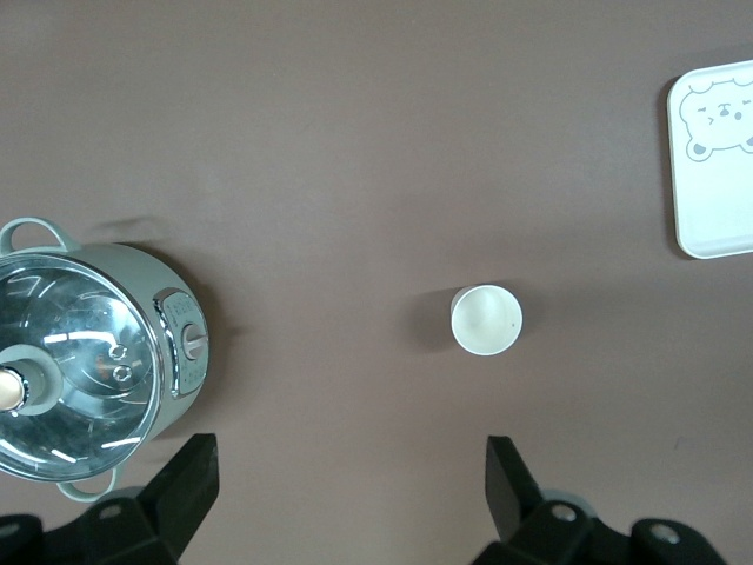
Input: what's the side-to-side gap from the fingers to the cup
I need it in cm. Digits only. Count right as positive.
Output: 12.3
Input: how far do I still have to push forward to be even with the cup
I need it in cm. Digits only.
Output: 33.1
